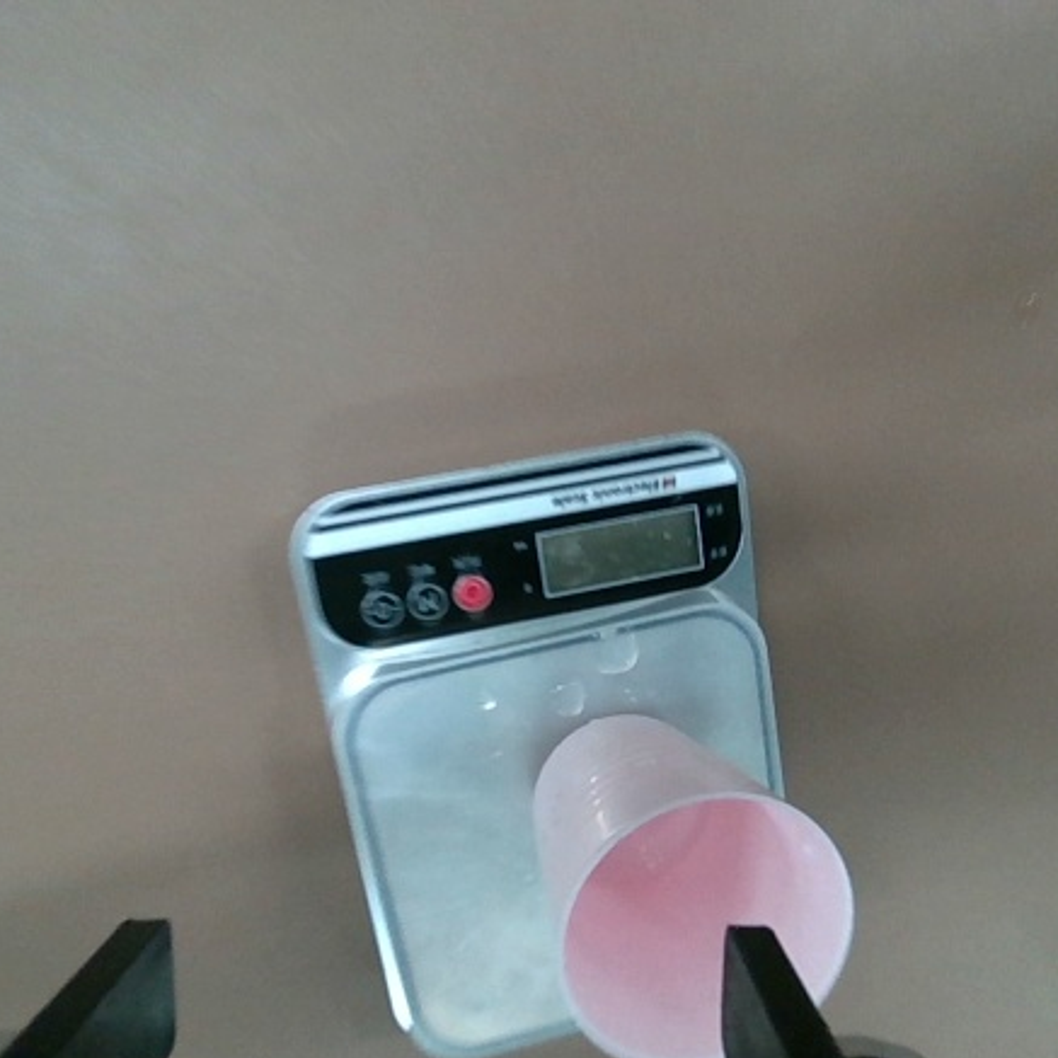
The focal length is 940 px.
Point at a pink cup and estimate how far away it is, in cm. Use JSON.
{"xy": [667, 848], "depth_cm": 30.9}
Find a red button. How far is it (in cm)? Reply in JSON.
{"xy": [473, 591], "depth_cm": 30.5}
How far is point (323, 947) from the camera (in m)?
0.348
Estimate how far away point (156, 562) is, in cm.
30.4
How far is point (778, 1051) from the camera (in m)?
0.117
